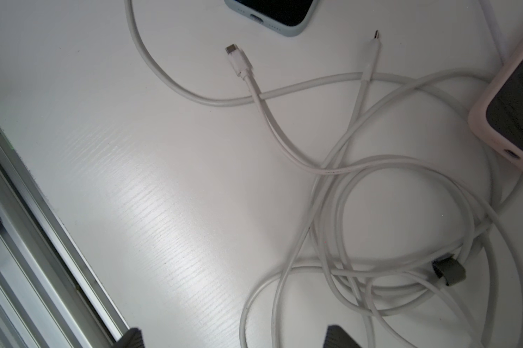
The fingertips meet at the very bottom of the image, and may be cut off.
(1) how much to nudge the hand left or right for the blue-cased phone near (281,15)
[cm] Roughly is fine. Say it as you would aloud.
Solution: three centimetres to the right
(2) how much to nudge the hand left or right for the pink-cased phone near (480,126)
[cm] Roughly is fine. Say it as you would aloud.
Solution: eighteen centimetres to the right
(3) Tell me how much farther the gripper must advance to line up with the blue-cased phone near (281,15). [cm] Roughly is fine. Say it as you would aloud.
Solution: seventeen centimetres
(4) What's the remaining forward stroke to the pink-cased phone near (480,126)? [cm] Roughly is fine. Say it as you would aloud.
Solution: twelve centimetres
